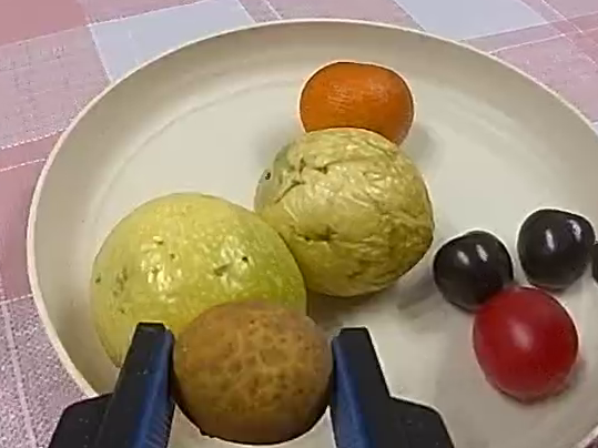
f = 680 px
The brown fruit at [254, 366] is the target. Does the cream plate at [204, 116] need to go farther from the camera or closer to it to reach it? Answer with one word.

closer

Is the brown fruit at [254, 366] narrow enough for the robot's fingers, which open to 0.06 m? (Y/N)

Y.

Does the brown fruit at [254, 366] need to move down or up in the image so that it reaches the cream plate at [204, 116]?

up

